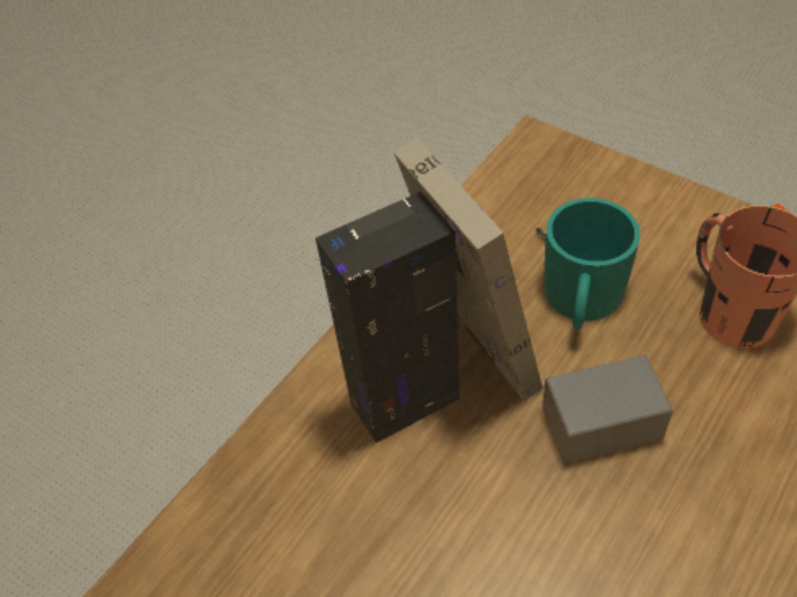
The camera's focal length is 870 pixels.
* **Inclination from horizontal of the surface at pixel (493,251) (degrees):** 89
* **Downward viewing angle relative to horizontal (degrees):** 50
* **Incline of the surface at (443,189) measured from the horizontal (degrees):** 13
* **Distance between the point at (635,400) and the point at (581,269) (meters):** 0.127
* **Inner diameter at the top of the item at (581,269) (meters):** 0.073
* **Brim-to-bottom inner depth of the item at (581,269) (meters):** 0.078
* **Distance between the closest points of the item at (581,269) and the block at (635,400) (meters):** 0.050
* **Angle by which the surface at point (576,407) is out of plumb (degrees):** 90
